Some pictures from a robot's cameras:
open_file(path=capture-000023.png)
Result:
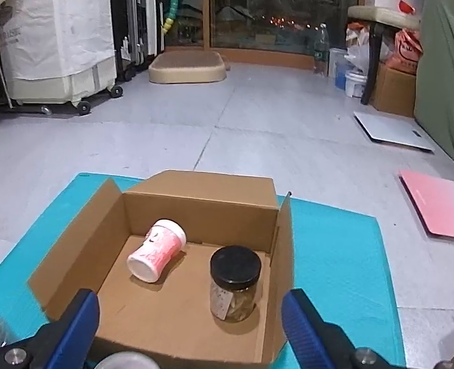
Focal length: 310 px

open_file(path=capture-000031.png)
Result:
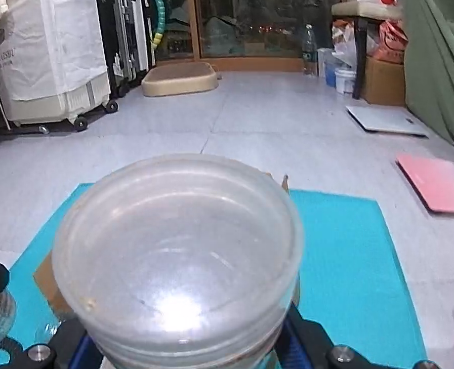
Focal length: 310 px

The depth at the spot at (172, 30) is 229 centimeters.
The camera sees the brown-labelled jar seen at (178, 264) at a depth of 6 centimeters.
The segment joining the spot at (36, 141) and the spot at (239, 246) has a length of 120 centimeters.
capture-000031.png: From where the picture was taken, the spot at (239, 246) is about 7 centimeters away.
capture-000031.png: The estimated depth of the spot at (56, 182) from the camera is 71 centimeters.
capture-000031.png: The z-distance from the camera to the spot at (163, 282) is 6 centimeters.
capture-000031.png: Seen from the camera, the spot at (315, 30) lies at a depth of 163 centimeters.
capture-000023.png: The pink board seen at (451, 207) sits 59 centimeters from the camera.
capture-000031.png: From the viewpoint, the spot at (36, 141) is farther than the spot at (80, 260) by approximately 95 centimeters.
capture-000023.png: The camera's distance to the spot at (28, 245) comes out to 45 centimeters.
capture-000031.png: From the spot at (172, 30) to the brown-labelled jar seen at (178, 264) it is 260 centimeters.
